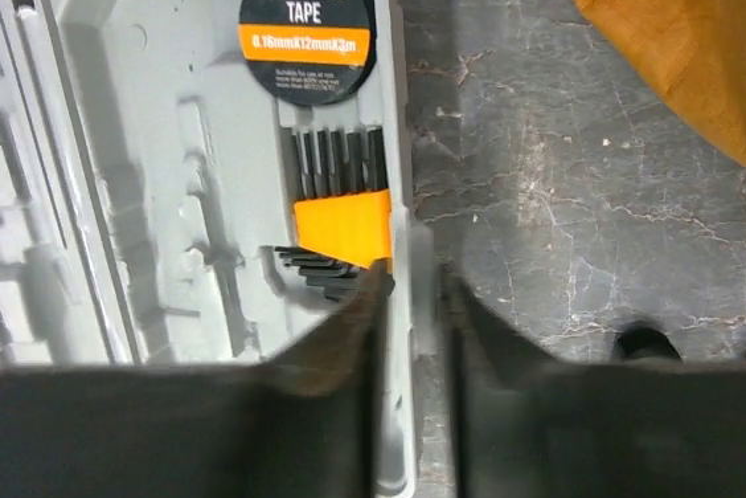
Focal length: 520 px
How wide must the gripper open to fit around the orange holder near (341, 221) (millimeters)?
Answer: about 23 millimetres
